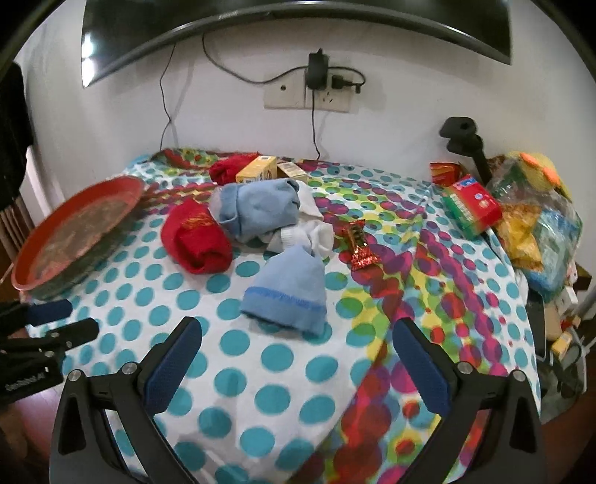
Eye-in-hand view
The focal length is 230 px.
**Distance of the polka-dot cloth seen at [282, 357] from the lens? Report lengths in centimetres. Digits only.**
16.0

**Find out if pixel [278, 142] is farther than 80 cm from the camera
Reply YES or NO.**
NO.

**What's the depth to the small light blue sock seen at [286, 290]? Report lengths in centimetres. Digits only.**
16.7

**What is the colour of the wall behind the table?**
White

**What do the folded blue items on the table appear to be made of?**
They appear to be made of soft fabric.

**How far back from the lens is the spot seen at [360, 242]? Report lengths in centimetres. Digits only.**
23.0

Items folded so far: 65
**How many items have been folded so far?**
65 items

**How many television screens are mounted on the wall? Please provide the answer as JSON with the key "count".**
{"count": 1}

